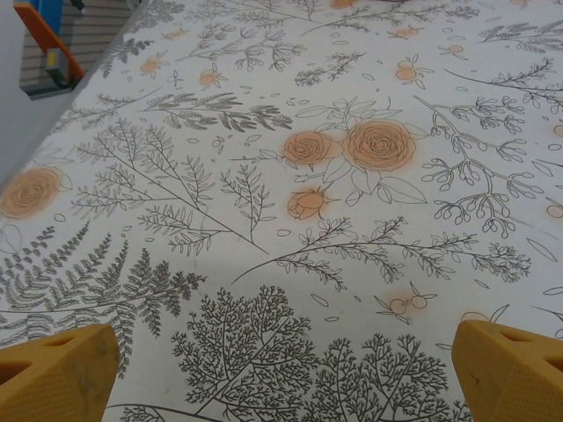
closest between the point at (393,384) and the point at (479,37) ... The point at (393,384)
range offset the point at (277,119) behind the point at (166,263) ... 4.6cm
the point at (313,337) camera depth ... 14.7cm
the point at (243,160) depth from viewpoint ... 20.7cm
